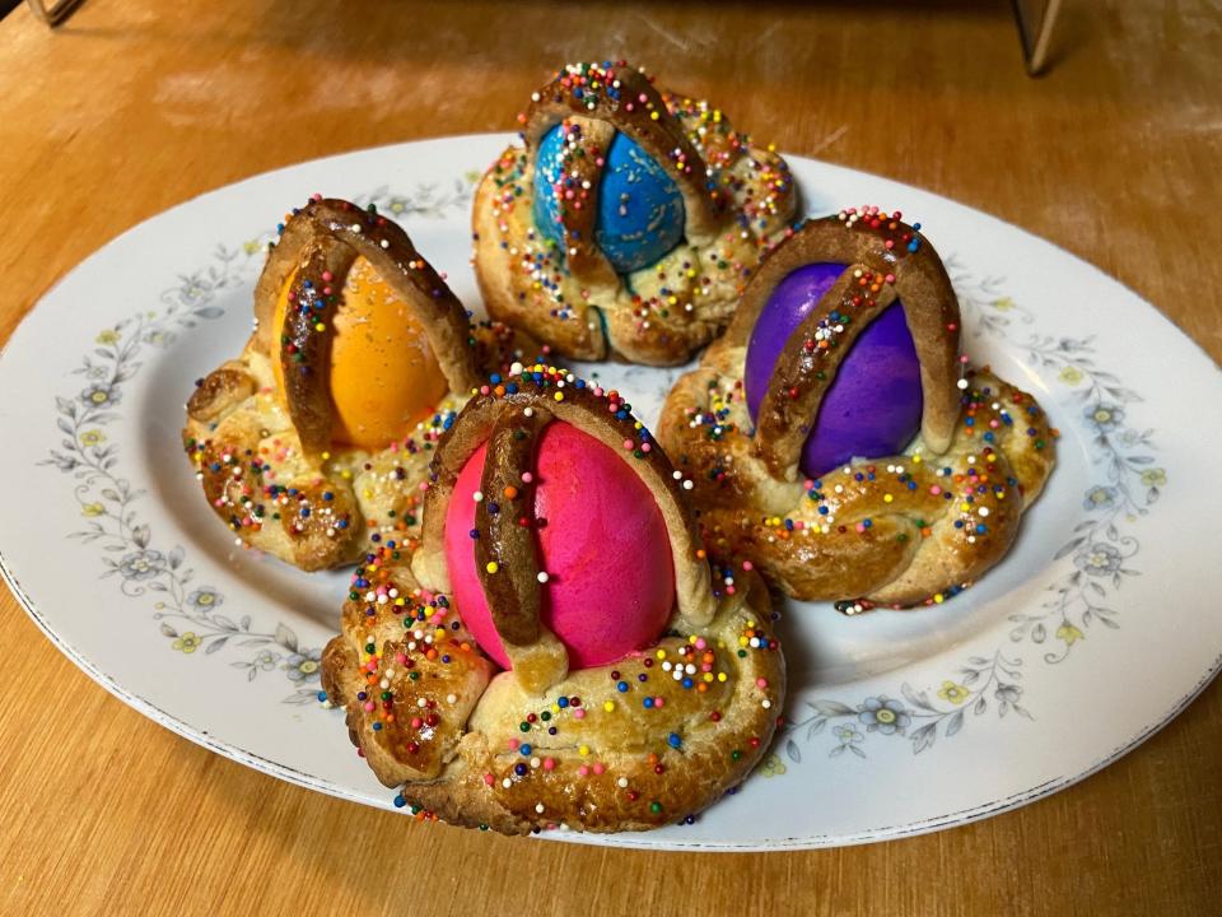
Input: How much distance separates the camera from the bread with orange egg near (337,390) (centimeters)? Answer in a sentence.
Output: Seen from the camera, the bread with orange egg near (337,390) lies at a depth of 37.0 cm.
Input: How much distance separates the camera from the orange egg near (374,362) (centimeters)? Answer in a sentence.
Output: Seen from the camera, the orange egg near (374,362) lies at a depth of 36.9 cm.
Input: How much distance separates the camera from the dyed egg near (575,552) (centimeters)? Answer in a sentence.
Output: Seen from the camera, the dyed egg near (575,552) lies at a depth of 30.3 cm.
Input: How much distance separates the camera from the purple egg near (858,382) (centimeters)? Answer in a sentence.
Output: Seen from the camera, the purple egg near (858,382) lies at a depth of 35.1 cm.
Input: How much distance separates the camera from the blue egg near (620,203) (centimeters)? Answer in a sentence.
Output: Seen from the camera, the blue egg near (620,203) lies at a depth of 40.4 cm.
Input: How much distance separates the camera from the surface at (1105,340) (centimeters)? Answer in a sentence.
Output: Seen from the camera, the surface at (1105,340) lies at a depth of 41.4 cm.
